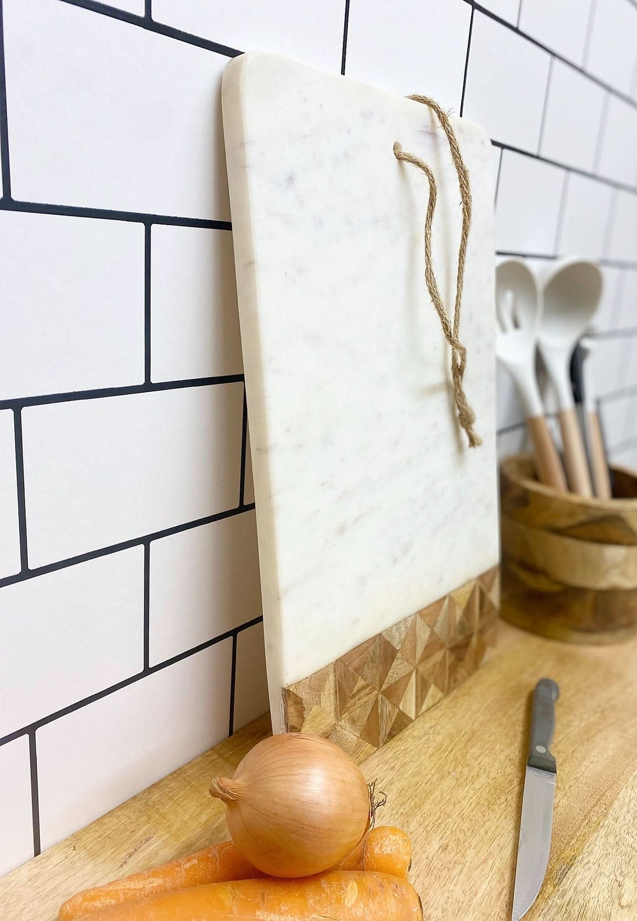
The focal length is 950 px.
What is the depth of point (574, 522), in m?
0.734
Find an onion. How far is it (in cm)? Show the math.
Position in the image: (295, 804)
Endpoints: (212, 795), (368, 804)
Size in pixels = √((368 - 212)² + (804 - 795)²) = 156 px
Physical size ≈ 7.7 cm
Distance from the camera = focal length × physical size / size in pixels = 950 × 7.7 / 156 = 46.9 cm
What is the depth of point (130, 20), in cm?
46.5
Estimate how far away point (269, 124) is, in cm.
49.4
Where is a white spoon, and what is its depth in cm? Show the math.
Position in the image: (560, 345)
Endpoints: (567, 259), (573, 491)
Size in pixels = √((573 - 567)² + (491 - 259)²) = 232 px
Physical size ≈ 20.0 cm
Distance from the camera = focal length × physical size / size in pixels = 950 × 20.0 / 232 = 81.9 cm
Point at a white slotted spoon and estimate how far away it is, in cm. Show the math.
Position in the image: (523, 358)
Endpoints: (506, 261), (550, 485)
Size in pixels = √((550 - 506)² + (485 - 261)²) = 228 px
Physical size ≈ 18.5 cm
Distance from the camera = focal length × physical size / size in pixels = 950 × 18.5 / 228 = 77.1 cm
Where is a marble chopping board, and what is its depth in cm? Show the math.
Position in the image: (361, 395)
Endpoints: (333, 74), (383, 738)
Size in pixels = √((383 - 333)² + (738 - 74)²) = 666 px
Physical size ≈ 38.7 cm
Distance from the camera = focal length × physical size / size in pixels = 950 × 38.7 / 666 = 55.2 cm
